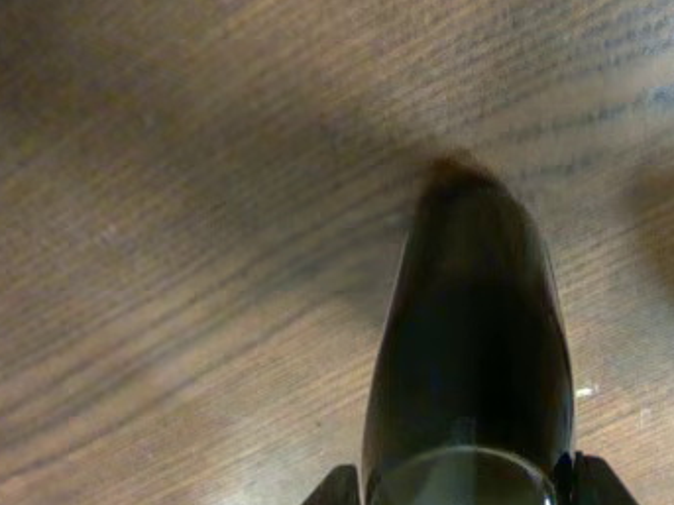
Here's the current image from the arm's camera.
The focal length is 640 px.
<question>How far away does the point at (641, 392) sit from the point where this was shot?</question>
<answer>16.8cm.</answer>
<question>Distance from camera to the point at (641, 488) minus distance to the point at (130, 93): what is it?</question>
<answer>3.0cm.</answer>
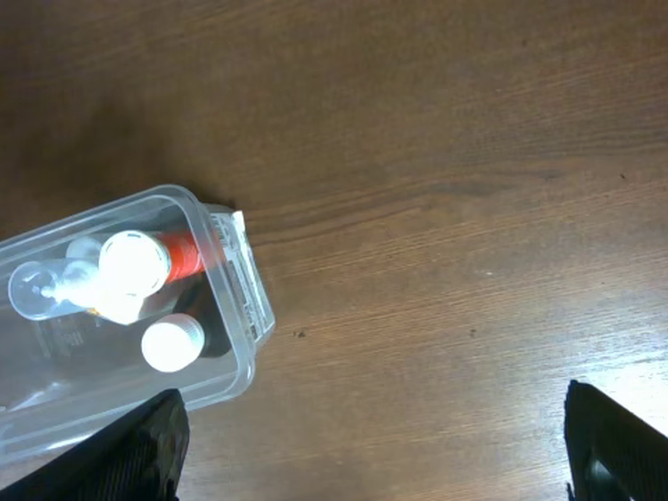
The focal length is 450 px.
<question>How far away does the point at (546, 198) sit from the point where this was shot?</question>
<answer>32.7cm.</answer>
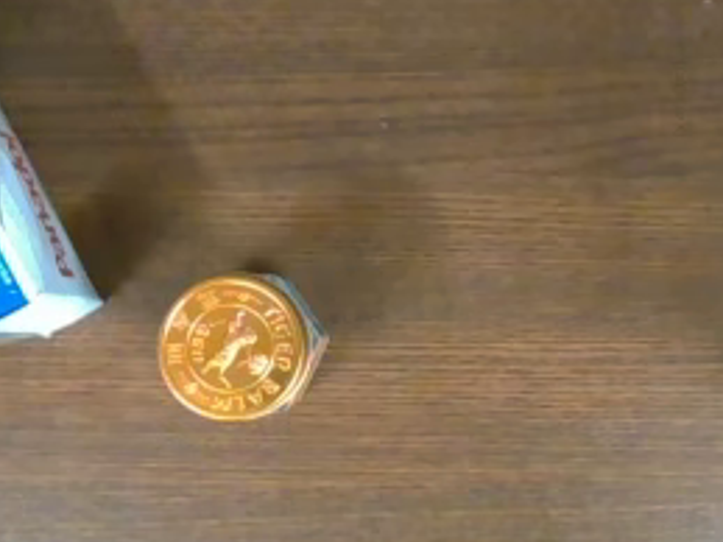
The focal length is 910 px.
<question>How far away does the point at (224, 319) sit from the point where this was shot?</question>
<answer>24.4cm.</answer>
